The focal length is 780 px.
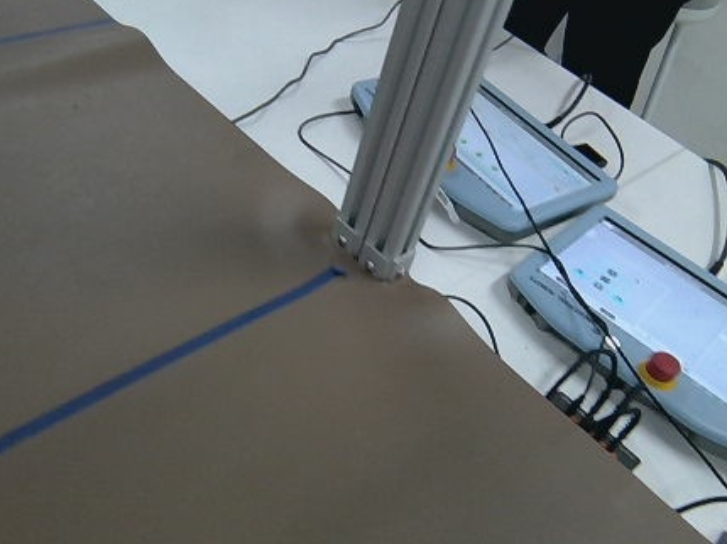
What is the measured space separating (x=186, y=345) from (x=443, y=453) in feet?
0.622

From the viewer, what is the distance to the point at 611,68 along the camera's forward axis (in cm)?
157.1

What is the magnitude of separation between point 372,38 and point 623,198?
429 mm

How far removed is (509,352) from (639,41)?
101.8 centimetres

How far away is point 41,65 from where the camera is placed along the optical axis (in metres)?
0.730

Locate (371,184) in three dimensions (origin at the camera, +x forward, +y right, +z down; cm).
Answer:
(59.2, 0.6, -6.6)

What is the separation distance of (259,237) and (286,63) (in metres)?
0.482

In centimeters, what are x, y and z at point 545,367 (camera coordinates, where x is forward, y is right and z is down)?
(74.8, 17.4, 9.2)

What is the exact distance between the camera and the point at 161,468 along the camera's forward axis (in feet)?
1.513

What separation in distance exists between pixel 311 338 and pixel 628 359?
0.343m

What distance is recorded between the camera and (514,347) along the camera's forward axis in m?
0.758

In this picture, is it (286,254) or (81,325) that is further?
(286,254)

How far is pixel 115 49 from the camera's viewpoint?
2.530 feet

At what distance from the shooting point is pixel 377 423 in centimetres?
52.5

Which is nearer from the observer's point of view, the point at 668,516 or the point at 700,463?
the point at 668,516

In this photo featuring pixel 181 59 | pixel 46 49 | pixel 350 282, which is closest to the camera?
pixel 350 282

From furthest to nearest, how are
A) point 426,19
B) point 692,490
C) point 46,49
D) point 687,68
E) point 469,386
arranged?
point 687,68 > point 46,49 > point 692,490 > point 469,386 > point 426,19

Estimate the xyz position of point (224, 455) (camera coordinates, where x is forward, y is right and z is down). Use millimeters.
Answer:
(478, -86, 113)

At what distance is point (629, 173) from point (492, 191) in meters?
0.274

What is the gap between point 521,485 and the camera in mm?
518

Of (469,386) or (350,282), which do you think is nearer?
(469,386)

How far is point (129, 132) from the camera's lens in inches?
27.14

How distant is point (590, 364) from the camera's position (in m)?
0.757
